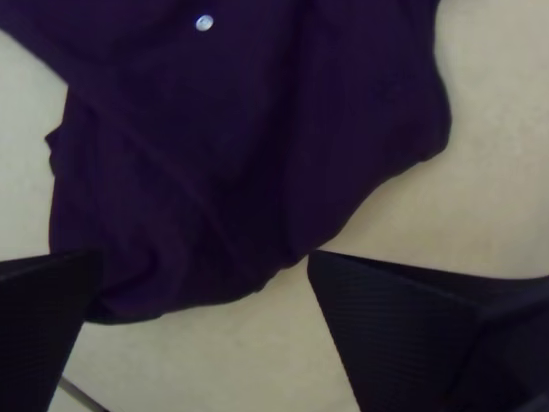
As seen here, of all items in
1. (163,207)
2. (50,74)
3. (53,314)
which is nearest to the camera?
(53,314)

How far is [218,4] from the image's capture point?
0.588 ft

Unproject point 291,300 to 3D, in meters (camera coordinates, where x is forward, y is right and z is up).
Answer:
(0.224, 0.013, -0.063)

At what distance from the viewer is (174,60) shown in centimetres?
18.0

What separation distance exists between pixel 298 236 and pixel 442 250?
10.9 centimetres

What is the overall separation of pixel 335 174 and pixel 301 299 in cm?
8.9

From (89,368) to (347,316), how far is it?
253 mm

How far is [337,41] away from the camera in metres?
0.179

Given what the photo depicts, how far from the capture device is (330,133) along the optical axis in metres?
0.185

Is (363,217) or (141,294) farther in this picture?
(363,217)

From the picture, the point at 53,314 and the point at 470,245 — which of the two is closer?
the point at 53,314

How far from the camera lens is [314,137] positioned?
186 millimetres

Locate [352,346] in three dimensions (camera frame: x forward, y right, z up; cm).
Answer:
(8.9, 2.3, -3.9)

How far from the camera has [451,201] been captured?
8.32 inches

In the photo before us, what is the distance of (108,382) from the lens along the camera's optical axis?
0.792 feet

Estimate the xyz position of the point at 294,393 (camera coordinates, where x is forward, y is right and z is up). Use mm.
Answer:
(236, 21, -143)

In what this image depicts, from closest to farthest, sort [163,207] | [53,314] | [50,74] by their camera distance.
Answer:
[53,314] < [163,207] < [50,74]

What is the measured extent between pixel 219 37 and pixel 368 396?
0.611ft

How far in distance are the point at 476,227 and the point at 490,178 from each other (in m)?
0.035

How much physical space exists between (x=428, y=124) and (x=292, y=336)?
0.531 feet

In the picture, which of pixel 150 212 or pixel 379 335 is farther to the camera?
pixel 150 212

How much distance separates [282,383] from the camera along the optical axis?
0.234 meters

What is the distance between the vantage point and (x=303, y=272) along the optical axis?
0.220 m
